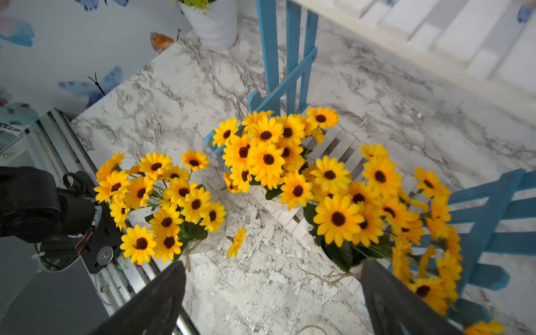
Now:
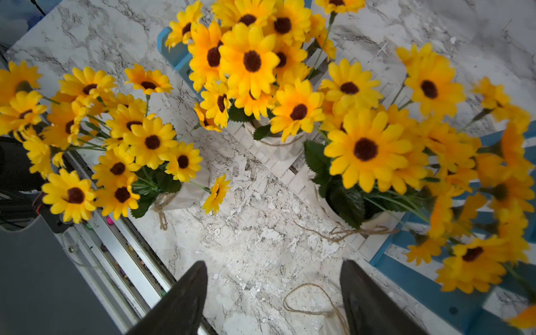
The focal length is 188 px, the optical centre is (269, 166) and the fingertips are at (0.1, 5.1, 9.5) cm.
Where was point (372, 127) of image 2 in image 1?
[341, 205]
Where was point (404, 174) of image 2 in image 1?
[368, 233]
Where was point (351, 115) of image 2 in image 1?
[328, 197]
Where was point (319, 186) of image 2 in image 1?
[315, 238]
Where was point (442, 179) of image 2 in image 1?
[398, 235]
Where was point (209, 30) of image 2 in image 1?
[242, 139]
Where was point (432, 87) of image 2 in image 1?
[382, 175]
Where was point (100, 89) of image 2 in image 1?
[164, 168]
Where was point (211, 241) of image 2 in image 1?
[225, 283]
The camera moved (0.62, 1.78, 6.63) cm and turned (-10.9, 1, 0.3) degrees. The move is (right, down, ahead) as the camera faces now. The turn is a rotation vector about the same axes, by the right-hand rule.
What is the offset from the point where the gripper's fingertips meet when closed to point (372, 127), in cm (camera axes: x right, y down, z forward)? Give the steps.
Same point in image 1: (341, 205)
Lens distortion: small, but non-square pixels can throw off triangulation
Depth by eye ≈ 9.3 cm
Right of the camera = (x − centre x) × depth ÷ focal length = (372 − 269) × 9.3 ÷ 188 = 5.1 cm
Down from the camera = (y − centre y) × depth ÷ focal length = (127 − 166) × 9.3 ÷ 188 = -1.9 cm
From the fingertips = (right, down, depth) − fingertips = (5.1, -1.9, 9.3) − (0.1, 5.1, 9.5) = (5.0, -7.0, -0.2) cm
Is that point where the fingertips would close? no
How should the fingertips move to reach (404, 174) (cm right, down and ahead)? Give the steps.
Same point in image 1: (368, 233)
Lens distortion: small
With the camera's turn undone = (368, 233) rotated by (10.9, -1, -0.3) degrees = (360, 194)
Parallax in x = 360 − 404 = -44 px
Pixels from centre = 360 − 269 = 91 px
Depth = (focal length × move right − pixels from centre × move ahead) ÷ parallax = (188 × 0.62 − 91 × 6.63) ÷ (-44) = (116.56 − 603.33) ÷ (-44) = -486.77 ÷ (-44) = 11.1 cm
Right of the camera = (x − centre x) × depth ÷ focal length = (404 − 269) × 11.1 ÷ 188 = 8.0 cm
Down from the camera = (y − centre y) × depth ÷ focal length = (174 − 166) × 11.1 ÷ 188 = 0.5 cm
From the fingertips = (right, down, depth) − fingertips = (8.0, 0.5, 11.1) − (0.1, 5.1, 9.5) = (7.9, -4.6, 1.6) cm
Is that point where the fingertips would close? no
